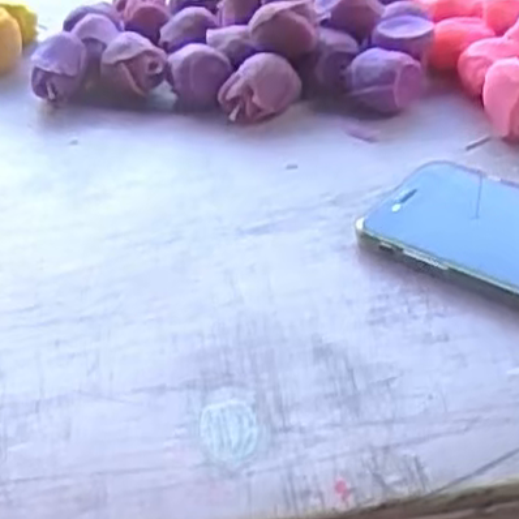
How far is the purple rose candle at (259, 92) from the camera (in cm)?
55.4
